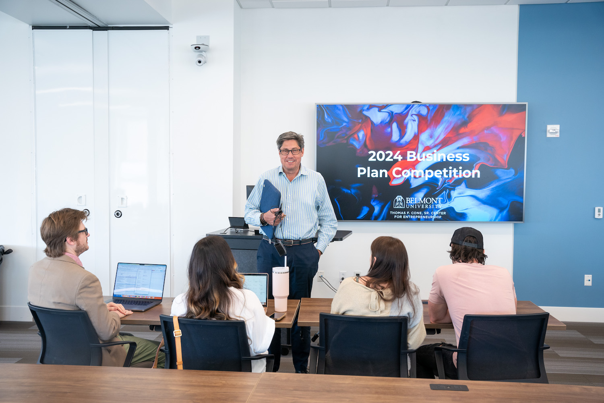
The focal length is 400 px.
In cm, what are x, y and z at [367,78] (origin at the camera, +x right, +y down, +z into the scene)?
(70, -131, 425)

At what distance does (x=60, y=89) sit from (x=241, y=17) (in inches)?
80.2

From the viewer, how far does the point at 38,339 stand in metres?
3.67

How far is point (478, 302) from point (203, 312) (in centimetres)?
131

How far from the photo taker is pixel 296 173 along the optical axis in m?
2.92

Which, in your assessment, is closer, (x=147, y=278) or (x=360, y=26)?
(x=147, y=278)

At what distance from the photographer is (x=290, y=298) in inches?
111

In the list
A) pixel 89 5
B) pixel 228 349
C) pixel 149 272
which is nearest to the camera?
pixel 228 349

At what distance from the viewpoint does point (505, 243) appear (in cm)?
421

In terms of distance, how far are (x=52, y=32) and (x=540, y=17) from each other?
505 centimetres

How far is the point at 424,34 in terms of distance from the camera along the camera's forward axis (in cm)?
418

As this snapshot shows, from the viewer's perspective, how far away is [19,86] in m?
4.14

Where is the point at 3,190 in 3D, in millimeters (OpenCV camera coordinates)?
(-3166, -122, 4211)

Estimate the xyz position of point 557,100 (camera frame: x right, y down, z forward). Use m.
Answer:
(2.65, -1.04, 4.11)

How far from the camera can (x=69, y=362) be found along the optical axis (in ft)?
6.12

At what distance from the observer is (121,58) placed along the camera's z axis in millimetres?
4109

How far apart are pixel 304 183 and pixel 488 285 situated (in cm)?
142

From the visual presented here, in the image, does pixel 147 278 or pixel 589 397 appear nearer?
pixel 589 397

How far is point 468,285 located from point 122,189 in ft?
11.7

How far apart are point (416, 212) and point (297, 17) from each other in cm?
245

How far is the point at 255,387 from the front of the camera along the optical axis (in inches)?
48.9

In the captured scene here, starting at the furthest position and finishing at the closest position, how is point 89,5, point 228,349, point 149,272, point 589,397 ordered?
1. point 89,5
2. point 149,272
3. point 228,349
4. point 589,397
